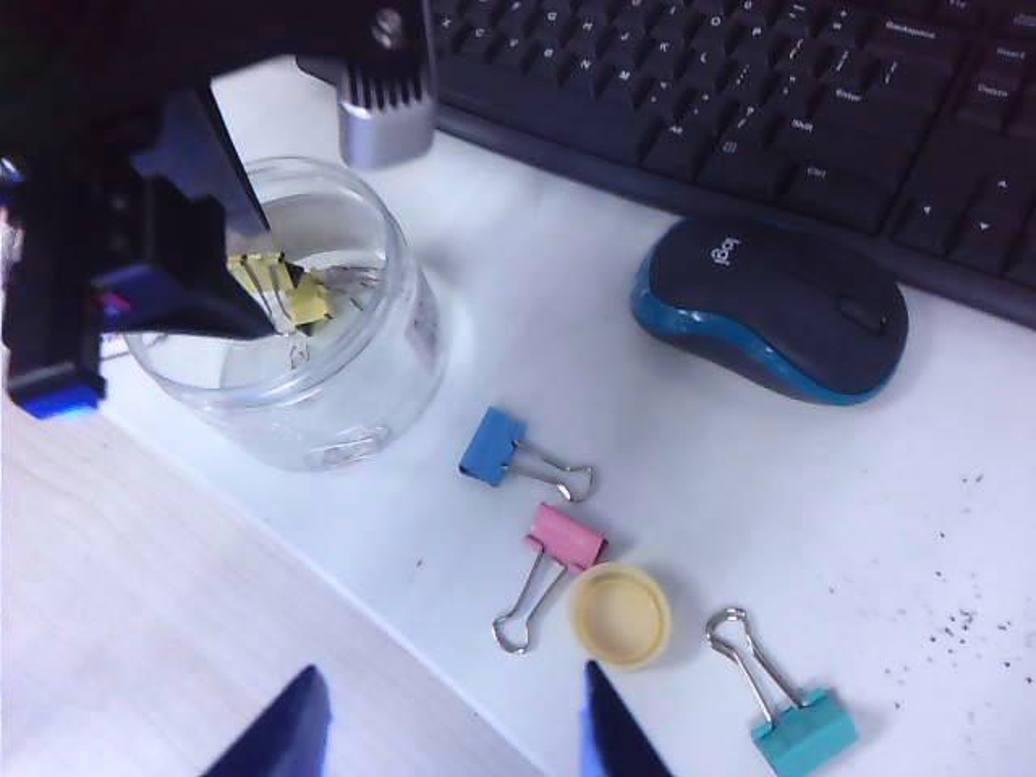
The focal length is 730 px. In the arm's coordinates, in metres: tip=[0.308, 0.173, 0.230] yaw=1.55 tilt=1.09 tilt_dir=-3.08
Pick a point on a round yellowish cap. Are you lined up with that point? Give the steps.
Round yellowish cap: at (620, 615)
Spot straight below the gripper: (571, 764)
Error right in the picture ≈ 0.017 m
Error up in the picture ≈ 0.042 m
Picture right, in the arm's axes = (cos(yaw), sin(yaw)) = (cos(1.55), sin(1.55)) = (0.021, 1.000)
Picture up, in the arm's axes = (-sin(yaw), cos(yaw)) = (-1.000, 0.021)
Move = error right * picture right + error up * picture up = 0.017 * (0.021, 1.000) + 0.042 * (-1.000, 0.021) = (-0.042, 0.018) m
Target = tip + move = (0.308, 0.173) + (-0.042, 0.018) = (0.266, 0.191) m
Distance to move = sqrt((-0.042)^2 + 0.018^2) = 0.046 m
Lined up (within 0.02 m)? 0.046 >= 0.02, so no
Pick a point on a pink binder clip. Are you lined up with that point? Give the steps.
Pink binder clip: at (573, 546)
Spot straight below the gripper: (571, 764)
Error right in the picture ≈ 0.003 m
Error up in the picture ≈ 0.064 m
Picture right, in the arm's axes = (cos(yaw), sin(yaw)) = (cos(1.55), sin(1.55)) = (0.021, 1.000)
Picture up, in the arm's axes = (-sin(yaw), cos(yaw)) = (-1.000, 0.021)
Move = error right * picture right + error up * picture up = 0.003 * (0.021, 1.000) + 0.064 * (-1.000, 0.021) = (-0.064, 0.004) m
Target = tip + move = (0.308, 0.173) + (-0.064, 0.004) = (0.244, 0.177) m
Distance to move = sqrt((-0.064)^2 + 0.004^2) = 0.064 m
Lined up (within 0.02 m)? 0.064 >= 0.02, so no
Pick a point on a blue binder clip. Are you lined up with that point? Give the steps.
Blue binder clip: at (488, 460)
Spot straight below the gripper: (571, 764)
Error right in the picture ≈ -0.029 m
Error up in the picture ≈ 0.096 m
Picture right, in the arm's axes = (cos(yaw), sin(yaw)) = (cos(1.55), sin(1.55)) = (0.021, 1.000)
Picture up, in the arm's axes = (-sin(yaw), cos(yaw)) = (-1.000, 0.021)
Move = error right * picture right + error up * picture up = -0.029 * (0.021, 1.000) + 0.096 * (-1.000, 0.021) = (-0.097, -0.027) m
Target = tip + move = (0.308, 0.173) + (-0.097, -0.027) = (0.211, 0.146) m
Distance to move = sqrt((-0.097)^2 + (-0.027)^2) = 0.101 m
Lined up (within 0.02 m)? 0.101 >= 0.02, so no
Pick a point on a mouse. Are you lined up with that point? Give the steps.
Mouse: at (782, 306)
Spot straight below the gripper: (571, 764)
Error right in the picture ≈ 0.076 m
Error up in the picture ≈ 0.136 m
Picture right, in the arm's axes = (cos(yaw), sin(yaw)) = (cos(1.55), sin(1.55)) = (0.021, 1.000)
Picture up, in the arm's axes = (-sin(yaw), cos(yaw)) = (-1.000, 0.021)
Move = error right * picture right + error up * picture up = 0.076 * (0.021, 1.000) + 0.136 * (-1.000, 0.021) = (-0.134, 0.079) m
Target = tip + move = (0.308, 0.173) + (-0.134, 0.079) = (0.174, 0.252) m
Distance to move = sqrt((-0.134)^2 + 0.079^2) = 0.156 m
Lined up (within 0.02 m)? 0.156 >= 0.02, so no
